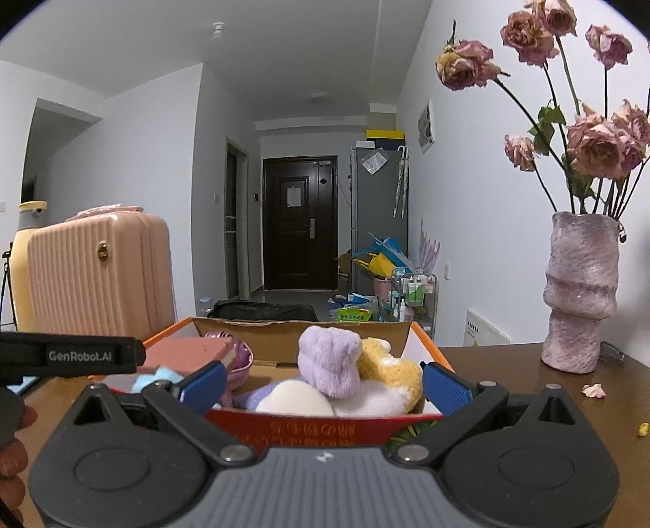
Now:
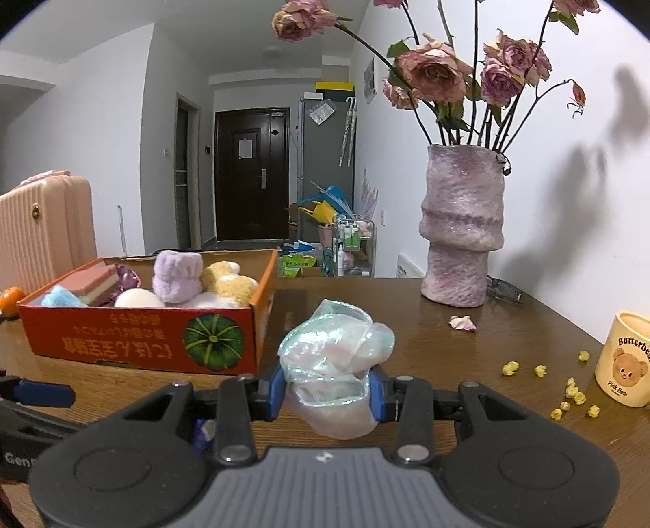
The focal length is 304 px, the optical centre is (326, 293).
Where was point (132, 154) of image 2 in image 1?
[182, 196]
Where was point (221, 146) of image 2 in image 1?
[268, 193]
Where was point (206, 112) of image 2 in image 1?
[254, 158]
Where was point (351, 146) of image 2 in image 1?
[404, 196]
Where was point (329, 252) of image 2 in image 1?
[386, 306]
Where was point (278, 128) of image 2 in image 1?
[326, 177]
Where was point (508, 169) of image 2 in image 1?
[624, 236]
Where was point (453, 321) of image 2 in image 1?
[587, 390]
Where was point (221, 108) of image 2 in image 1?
[268, 155]
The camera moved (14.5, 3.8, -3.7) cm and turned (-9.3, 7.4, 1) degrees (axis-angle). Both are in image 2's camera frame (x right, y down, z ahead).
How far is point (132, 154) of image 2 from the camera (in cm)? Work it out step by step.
Match in image 1: (182, 196)
Lens distortion: too large to triangulate
Depth ≈ 214.8 cm
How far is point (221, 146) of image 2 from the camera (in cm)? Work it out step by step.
Match in image 1: (268, 193)
Lens distortion: too large to triangulate
Depth ≈ 419.5 cm
